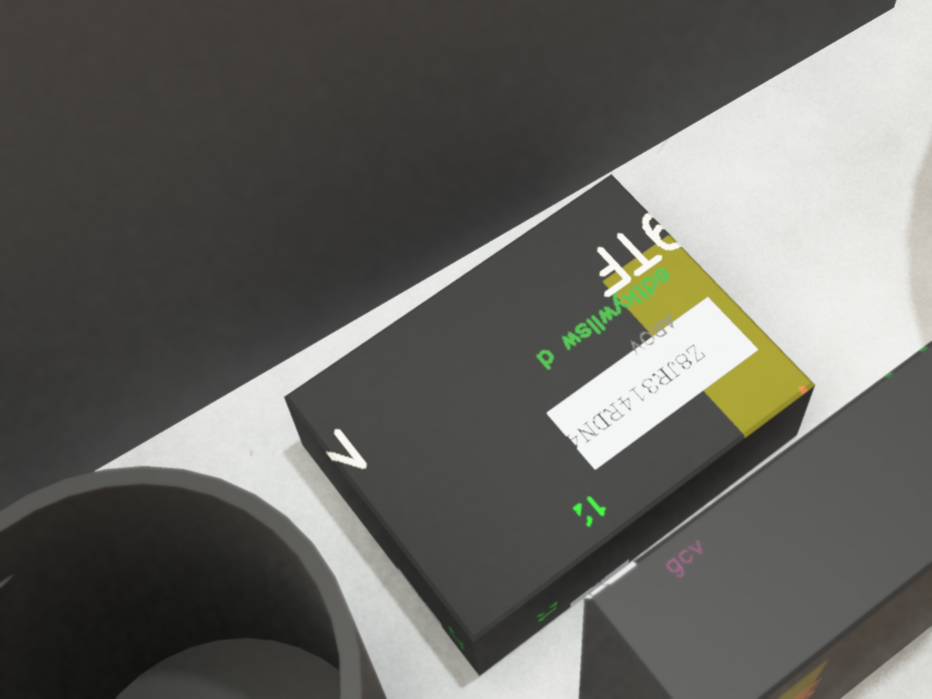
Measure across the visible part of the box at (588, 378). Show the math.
True size ≈ 9.0 cm
Edge pixels: (376, 540), (716, 282)
Apparent size = sqrt((716 - 376)^2 + (540 - 282)^2) = 427 px
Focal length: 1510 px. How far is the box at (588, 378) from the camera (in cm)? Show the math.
Distance from the camera = focal length * true size / apparent size = 1510 * 9.0 / 427 = 31.8 cm
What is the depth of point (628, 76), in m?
0.333
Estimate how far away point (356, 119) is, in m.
0.287
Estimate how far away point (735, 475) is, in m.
0.322
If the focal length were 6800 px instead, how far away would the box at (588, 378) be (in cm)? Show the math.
Distance from the camera = focal length * true size / apparent size = 6800 * 9.0 / 427 = 143.3 cm
